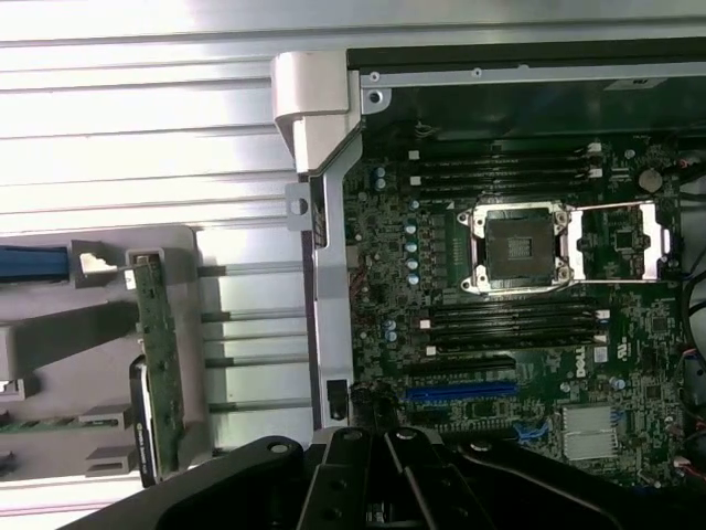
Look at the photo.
Query: Which is at less depth: the spot at (427, 49) or the motherboard located at (531, 331)?
Result: spot at (427, 49)
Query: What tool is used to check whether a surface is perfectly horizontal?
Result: A spirit level
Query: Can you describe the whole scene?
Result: An open computer case with a green board, an uncovered processor socket and rows of memory slots sits on a ridged metal surface. To the left, a grey holder has circuit boards standing in it. The black fingers of a gripper reach in from the bottom edge.
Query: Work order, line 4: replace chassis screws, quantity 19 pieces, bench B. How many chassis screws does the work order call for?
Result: The work order calls for 19 pieces.
Query: Tell me the distance from the camera to the spot at (169, 127). Report lengths in centimeters.
Result: 36.7
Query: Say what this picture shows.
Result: It shows an open Dell computer with its green circuit board exposed, seen from above with a black gripper at the bottom edge.
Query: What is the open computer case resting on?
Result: The open computer case is resting on a ridged, silvery metal surface.
